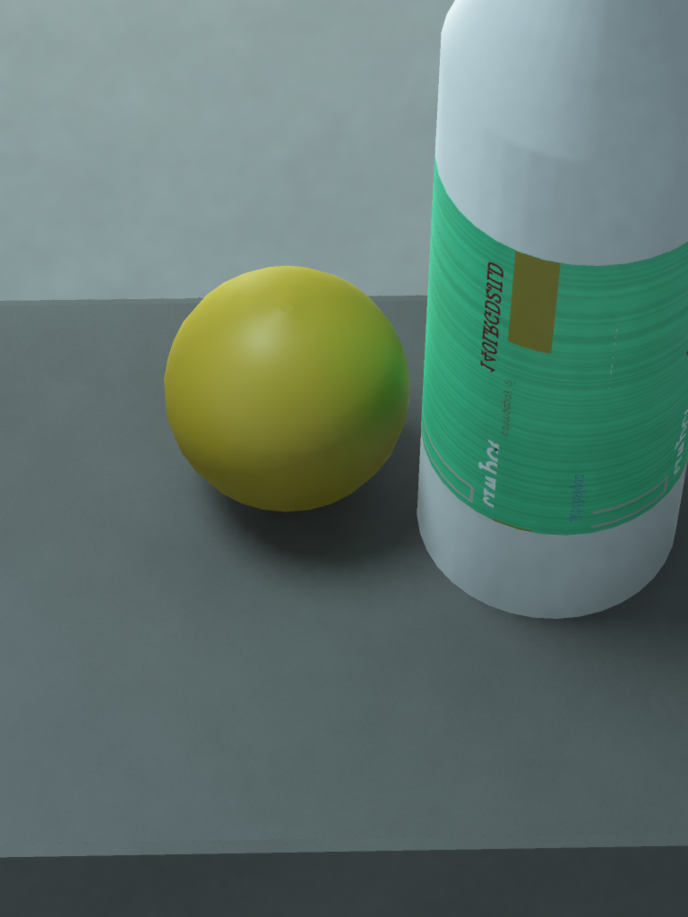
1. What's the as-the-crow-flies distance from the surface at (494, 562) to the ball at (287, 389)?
About 0.077 m
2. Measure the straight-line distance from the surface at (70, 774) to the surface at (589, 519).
About 0.158 m
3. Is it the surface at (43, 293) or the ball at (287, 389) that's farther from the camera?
The surface at (43, 293)
